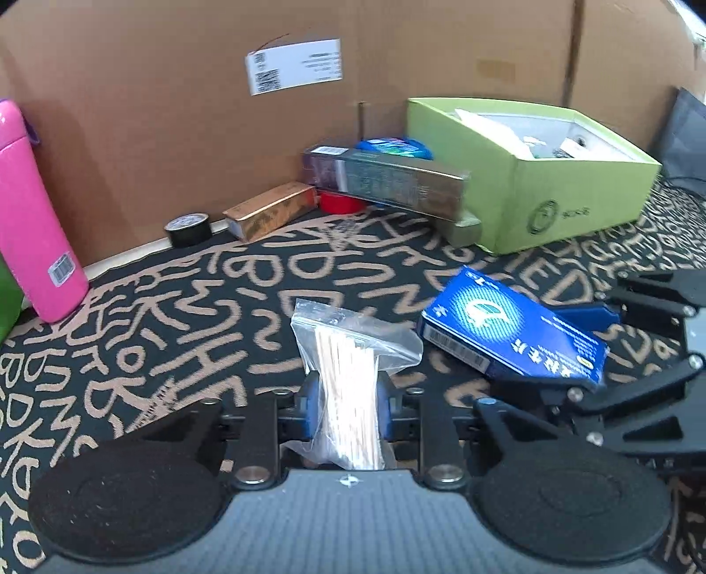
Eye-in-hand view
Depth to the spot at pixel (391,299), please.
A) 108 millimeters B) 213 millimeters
B)
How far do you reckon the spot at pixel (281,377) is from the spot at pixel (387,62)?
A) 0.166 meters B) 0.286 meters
B)
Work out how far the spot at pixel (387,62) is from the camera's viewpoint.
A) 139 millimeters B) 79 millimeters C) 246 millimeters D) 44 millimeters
C)
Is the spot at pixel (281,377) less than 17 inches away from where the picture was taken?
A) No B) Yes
B)
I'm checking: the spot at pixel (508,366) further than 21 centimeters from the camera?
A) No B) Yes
A)
